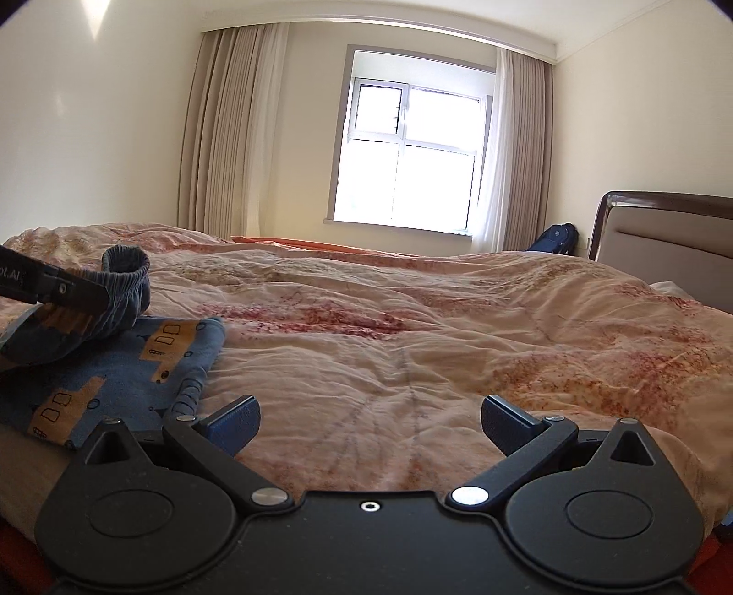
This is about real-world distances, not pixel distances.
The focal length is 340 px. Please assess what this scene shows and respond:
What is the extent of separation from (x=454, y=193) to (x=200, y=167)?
2.489 m

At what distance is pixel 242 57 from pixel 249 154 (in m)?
0.954

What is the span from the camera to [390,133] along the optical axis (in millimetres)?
3185

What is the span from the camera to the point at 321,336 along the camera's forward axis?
1.046 ft

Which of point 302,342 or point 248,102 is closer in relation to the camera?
point 302,342

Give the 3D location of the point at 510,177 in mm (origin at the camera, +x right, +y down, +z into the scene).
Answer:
(1166, -1153, 2527)

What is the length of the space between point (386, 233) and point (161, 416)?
2736 mm

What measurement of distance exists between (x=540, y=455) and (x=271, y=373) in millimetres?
203

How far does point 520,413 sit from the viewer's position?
0.103 meters

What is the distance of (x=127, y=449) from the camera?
62 millimetres

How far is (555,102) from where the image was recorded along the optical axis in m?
2.268

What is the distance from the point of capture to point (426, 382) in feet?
0.907

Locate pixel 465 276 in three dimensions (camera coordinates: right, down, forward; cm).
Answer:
(17.6, -7.2, 61.8)

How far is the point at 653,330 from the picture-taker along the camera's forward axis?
0.897ft

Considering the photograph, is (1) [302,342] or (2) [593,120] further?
(2) [593,120]

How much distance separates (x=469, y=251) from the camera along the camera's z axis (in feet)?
9.382

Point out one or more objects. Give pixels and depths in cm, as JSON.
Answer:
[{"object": "floral quilt", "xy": [412, 330], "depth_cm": 37.4}]

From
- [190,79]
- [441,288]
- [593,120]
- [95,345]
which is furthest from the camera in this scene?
[190,79]
